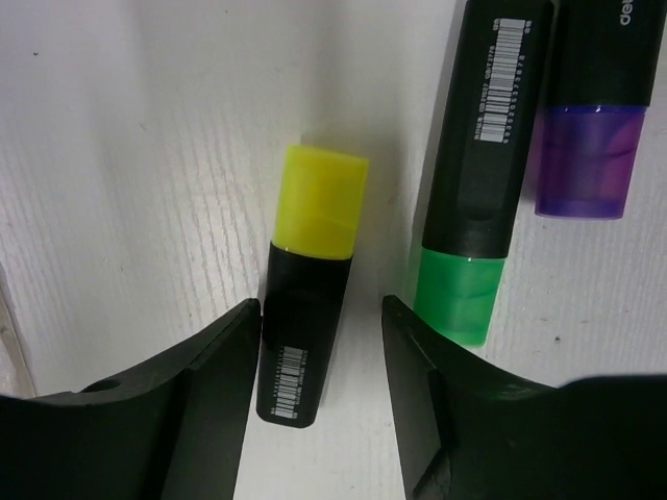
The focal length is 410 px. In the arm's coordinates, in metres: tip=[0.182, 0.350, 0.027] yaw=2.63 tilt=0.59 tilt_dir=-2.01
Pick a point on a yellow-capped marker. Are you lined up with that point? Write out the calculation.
Yellow-capped marker: pixel (311, 250)
Going straight down, the gripper lands at: (321, 306)
Error right in the picture ≈ -0.002 m
Error up in the picture ≈ 0.025 m
Picture right, in the arm's axes = (cos(yaw), sin(yaw)) = (cos(2.63), sin(2.63)) = (-0.872, 0.490)
Picture up, in the arm's axes = (-sin(yaw), cos(yaw)) = (-0.490, -0.872)
Move = error right · picture right + error up · picture up = -0.002 · (-0.872, 0.490) + 0.025 · (-0.490, -0.872) = (-0.011, -0.023) m
Target = tip + move = (0.182, 0.350) + (-0.011, -0.023) = (0.171, 0.327) m
Distance to move = √((-0.011)² + (-0.023)²) = 0.025 m
Lined up (within 0.02 m)? 0.025 ≥ 0.02, so no
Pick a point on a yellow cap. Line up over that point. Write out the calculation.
Yellow cap: pixel (323, 181)
Going straight down, the gripper lands at: (321, 306)
Error right in the picture ≈ 0.003 m
Error up in the picture ≈ 0.046 m
Picture right, in the arm's axes = (cos(yaw), sin(yaw)) = (cos(2.63), sin(2.63)) = (-0.872, 0.490)
Picture up, in the arm's axes = (-sin(yaw), cos(yaw)) = (-0.490, -0.872)
Move = error right · picture right + error up · picture up = 0.003 · (-0.872, 0.490) + 0.046 · (-0.490, -0.872) = (-0.025, -0.039) m
Target = tip + move = (0.182, 0.350) + (-0.025, -0.039) = (0.157, 0.311) m
Distance to move = √((-0.025)² + (-0.039)²) = 0.046 m
Lined up before the move (within 0.02 m)? 0.046 ≥ 0.02, so no
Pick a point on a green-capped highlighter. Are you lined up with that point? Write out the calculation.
Green-capped highlighter: pixel (501, 51)
Going straight down, the gripper lands at: (321, 306)
Error right in the picture ≈ 0.052 m
Error up in the picture ≈ 0.081 m
Picture right, in the arm's axes = (cos(yaw), sin(yaw)) = (cos(2.63), sin(2.63)) = (-0.872, 0.490)
Picture up, in the arm's axes = (-sin(yaw), cos(yaw)) = (-0.490, -0.872)
Move = error right · picture right + error up · picture up = 0.052 · (-0.872, 0.490) + 0.081 · (-0.490, -0.872) = (-0.085, -0.045) m
Target = tip + move = (0.182, 0.350) + (-0.085, -0.045) = (0.097, 0.305) m
Distance to move = √((-0.085)² + (-0.045)²) = 0.096 m
Lined up (within 0.02 m)? 0.096 ≥ 0.02, so no
